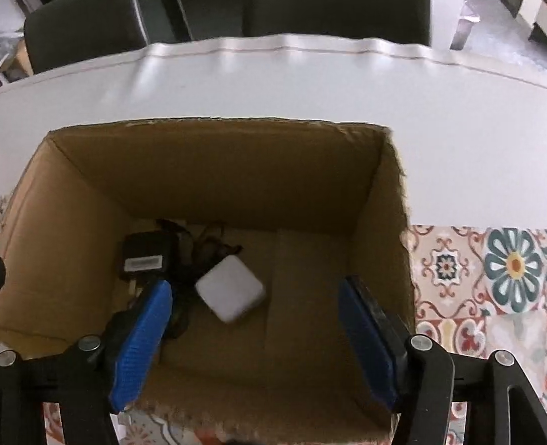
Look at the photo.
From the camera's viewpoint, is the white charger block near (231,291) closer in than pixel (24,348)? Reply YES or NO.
NO
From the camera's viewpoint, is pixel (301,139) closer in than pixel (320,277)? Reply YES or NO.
YES
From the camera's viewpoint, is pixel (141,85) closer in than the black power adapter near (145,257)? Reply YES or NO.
NO
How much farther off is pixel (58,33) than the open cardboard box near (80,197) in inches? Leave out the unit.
8.8
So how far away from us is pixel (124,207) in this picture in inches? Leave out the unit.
10.8
